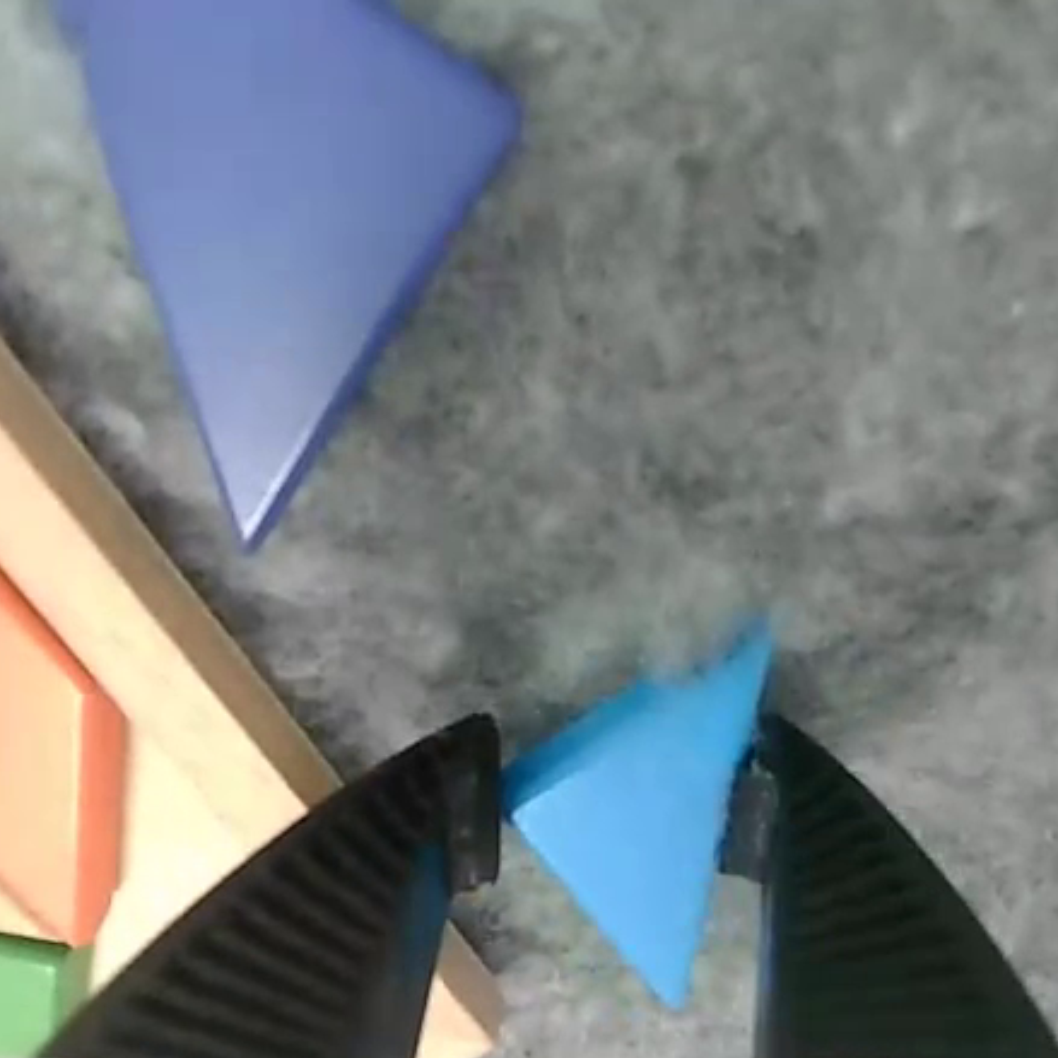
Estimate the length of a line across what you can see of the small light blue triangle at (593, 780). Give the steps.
Actual size ≈ 2.4 cm
Opposite edges: (517, 760), (729, 816)
Apparent size = √((729 - 517)² + (816 - 760)²) = 219 px
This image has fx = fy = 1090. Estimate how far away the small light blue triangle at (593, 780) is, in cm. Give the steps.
Distance from the camera = focal length × actual size / apparent size = 1090 × 2.4 / 219 = 11.9 cm
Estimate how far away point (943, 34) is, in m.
0.090
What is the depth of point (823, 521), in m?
0.108
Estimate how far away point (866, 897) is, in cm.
9.5
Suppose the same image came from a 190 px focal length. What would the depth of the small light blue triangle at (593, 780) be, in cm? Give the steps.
Distance from the camera = focal length × actual size / apparent size = 190 × 2.4 / 219 = 2.1 cm
